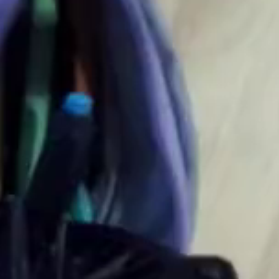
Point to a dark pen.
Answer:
(70, 151)

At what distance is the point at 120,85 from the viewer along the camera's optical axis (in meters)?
0.224

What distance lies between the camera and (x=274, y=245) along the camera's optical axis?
0.358 metres

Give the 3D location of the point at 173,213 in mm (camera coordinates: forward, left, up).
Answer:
(224, -11, -25)

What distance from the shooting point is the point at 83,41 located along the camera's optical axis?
22.6cm

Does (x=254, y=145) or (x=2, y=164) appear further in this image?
(x=254, y=145)

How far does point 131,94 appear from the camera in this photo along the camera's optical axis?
0.224 m

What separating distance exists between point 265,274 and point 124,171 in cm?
15.8

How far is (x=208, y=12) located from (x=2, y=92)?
0.116 meters

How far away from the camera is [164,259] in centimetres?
16.1

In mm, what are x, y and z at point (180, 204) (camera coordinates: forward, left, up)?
(225, -13, -22)

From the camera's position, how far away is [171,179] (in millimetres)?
225

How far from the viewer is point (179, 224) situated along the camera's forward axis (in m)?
0.224

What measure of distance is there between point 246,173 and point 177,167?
125mm

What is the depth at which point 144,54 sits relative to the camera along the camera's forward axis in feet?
0.710

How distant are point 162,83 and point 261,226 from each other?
15.5 centimetres
